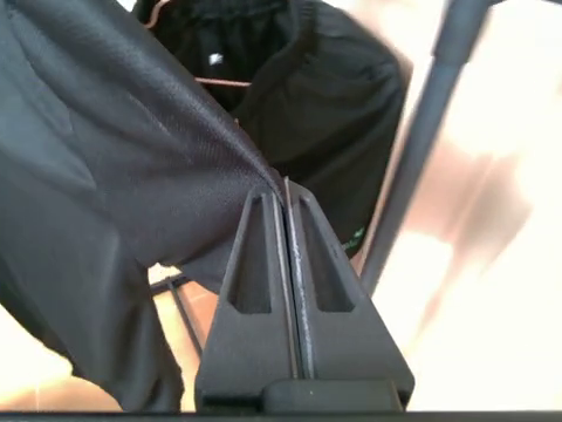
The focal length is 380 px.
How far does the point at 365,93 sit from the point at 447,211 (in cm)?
20.0

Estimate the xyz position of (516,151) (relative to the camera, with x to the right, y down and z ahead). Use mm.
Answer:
(255, -64, 427)

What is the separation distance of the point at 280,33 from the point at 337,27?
0.266 ft

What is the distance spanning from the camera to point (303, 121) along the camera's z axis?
50.9 centimetres

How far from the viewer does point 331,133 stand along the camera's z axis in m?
0.52

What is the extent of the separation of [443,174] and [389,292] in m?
0.30

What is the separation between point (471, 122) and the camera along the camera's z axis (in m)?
0.45

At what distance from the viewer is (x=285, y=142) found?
52.8cm

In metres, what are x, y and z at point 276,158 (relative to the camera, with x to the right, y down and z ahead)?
(-0.007, -0.074, 0.539)

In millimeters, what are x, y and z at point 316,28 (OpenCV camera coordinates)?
(41, -211, 439)

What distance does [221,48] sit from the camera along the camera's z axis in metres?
0.49

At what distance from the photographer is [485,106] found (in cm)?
43.2

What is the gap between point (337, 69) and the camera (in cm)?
47.1

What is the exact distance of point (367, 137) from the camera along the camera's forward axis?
1.724 feet

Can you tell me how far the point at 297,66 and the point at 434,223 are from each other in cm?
29.9

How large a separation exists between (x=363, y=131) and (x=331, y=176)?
8.3 centimetres

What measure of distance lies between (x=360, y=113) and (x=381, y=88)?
0.04 meters

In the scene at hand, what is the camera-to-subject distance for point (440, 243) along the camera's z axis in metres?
0.58
